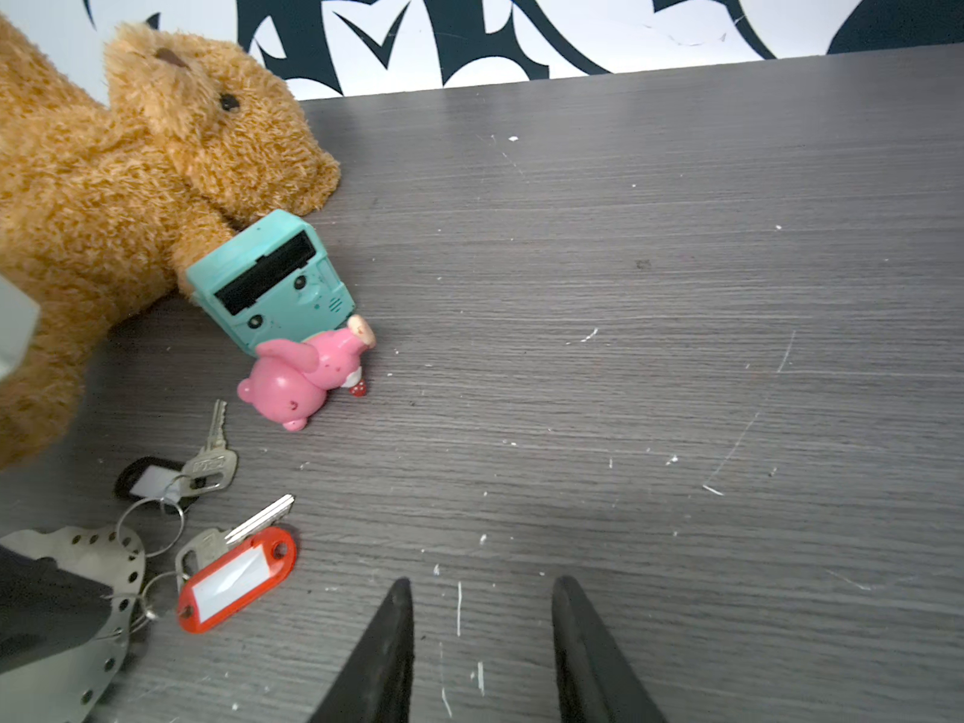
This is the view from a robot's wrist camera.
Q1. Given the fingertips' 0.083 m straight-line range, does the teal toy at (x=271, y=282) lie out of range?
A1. yes

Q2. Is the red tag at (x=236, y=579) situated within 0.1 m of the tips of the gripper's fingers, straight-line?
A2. no

